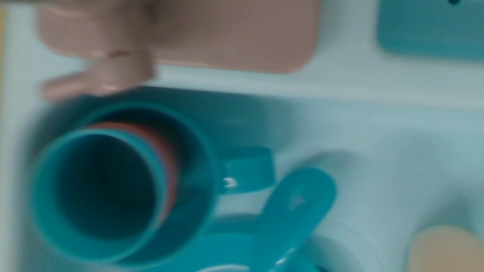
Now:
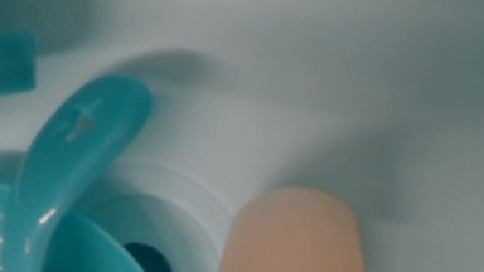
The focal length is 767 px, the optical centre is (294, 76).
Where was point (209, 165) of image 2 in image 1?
[359, 217]
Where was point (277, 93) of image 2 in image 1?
[399, 174]
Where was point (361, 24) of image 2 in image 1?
[448, 132]
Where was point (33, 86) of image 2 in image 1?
[273, 180]
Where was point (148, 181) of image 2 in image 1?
[321, 228]
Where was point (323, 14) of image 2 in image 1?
[426, 127]
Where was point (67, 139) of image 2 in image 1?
[289, 208]
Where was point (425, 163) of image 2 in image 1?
out of view
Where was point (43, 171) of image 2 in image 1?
[277, 228]
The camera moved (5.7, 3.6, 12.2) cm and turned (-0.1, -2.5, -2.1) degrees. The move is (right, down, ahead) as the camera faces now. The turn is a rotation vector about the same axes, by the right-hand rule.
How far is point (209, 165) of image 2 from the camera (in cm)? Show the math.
In image 1: (359, 217)
Lens distortion: small
Corrected for the turn = (359, 217) rotated by (0.1, 2.5, 2.1) degrees = (388, 219)
Disparity in x = 388 − 209 = 179 px
Pixels from centre = 388 − 294 = 94 px
Depth = (focal length × move right − pixels from centre × move ahead) / disparity = (767 × 5.7 − 94 × 12.2) / 179 = (4371.9 − 1146.8) / 179 = 3225.1 / 179 = 18.0 cm
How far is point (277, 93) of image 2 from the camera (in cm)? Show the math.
In image 1: (399, 174)
Lens distortion: small
Corrected for the turn = (399, 174) rotated by (0.1, 2.5, 2.1) degrees = (430, 178)
Disparity in x = 430 − 277 = 153 px
Pixels from centre = 430 − 294 = 136 px
Depth = (focal length × move right − pixels from centre × move ahead) / disparity = (767 × 5.7 − 136 × 12.2) / 153 = (4371.9 − 1659.2) / 153 = 2712.7 / 153 = 17.7 cm
